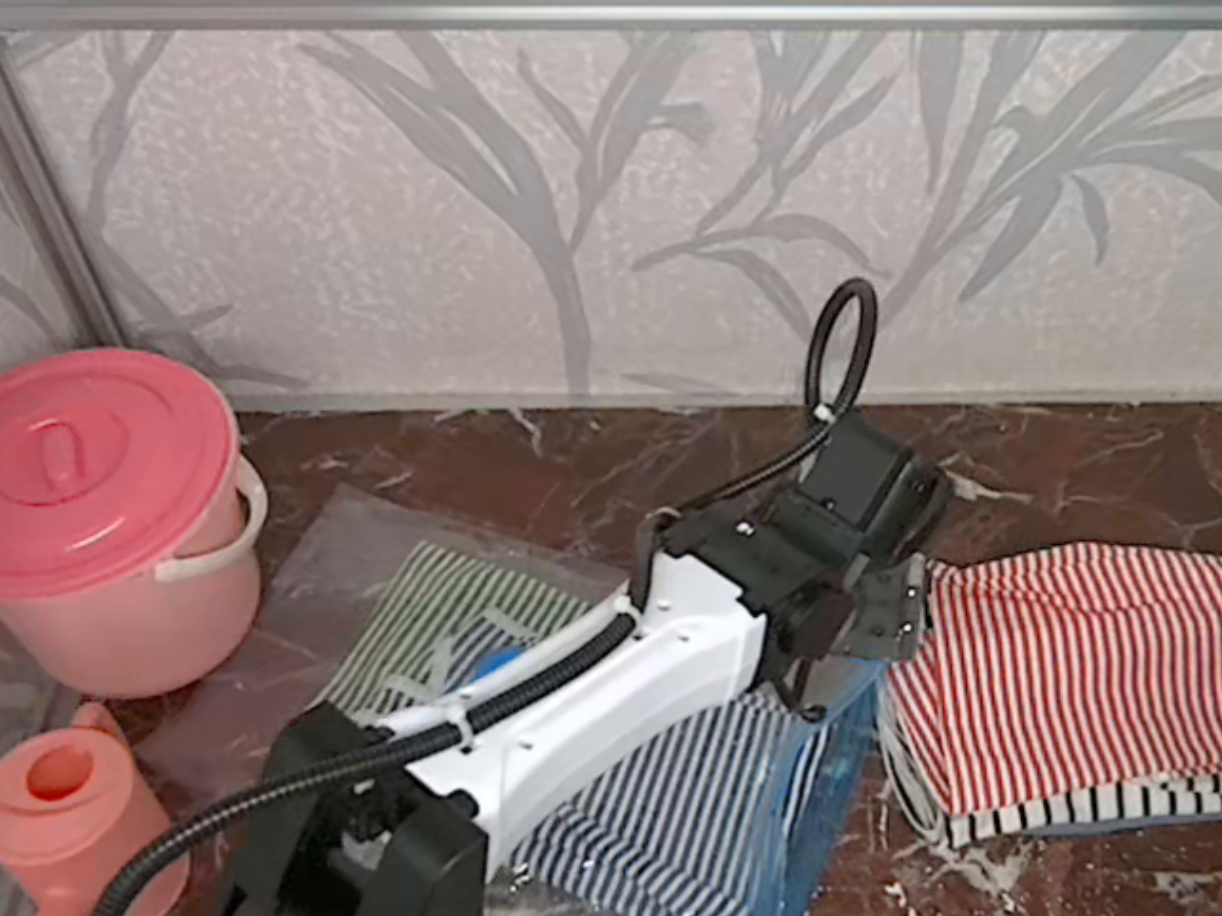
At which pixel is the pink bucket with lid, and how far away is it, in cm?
(105, 515), 91.0 cm
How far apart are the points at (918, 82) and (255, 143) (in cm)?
50.5
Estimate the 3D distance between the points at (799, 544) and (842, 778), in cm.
35.5
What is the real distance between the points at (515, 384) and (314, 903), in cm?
78.0
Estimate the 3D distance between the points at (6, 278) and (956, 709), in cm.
78.3
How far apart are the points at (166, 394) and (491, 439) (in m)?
0.30
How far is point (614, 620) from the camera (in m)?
0.59
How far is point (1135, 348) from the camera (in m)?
1.24
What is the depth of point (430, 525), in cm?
114.8
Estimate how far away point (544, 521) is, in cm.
115.4
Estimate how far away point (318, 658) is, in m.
1.06
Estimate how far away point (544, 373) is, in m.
1.25
